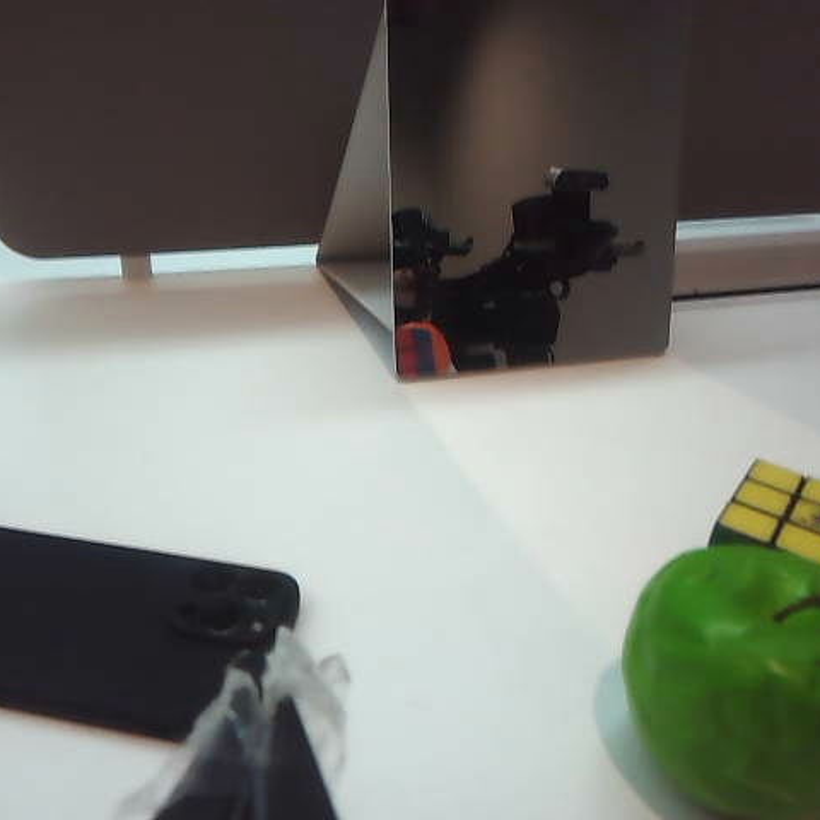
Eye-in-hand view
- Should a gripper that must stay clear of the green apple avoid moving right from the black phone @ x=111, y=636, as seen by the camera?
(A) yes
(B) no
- (A)
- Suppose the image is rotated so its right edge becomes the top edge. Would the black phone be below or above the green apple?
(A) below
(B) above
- (A)
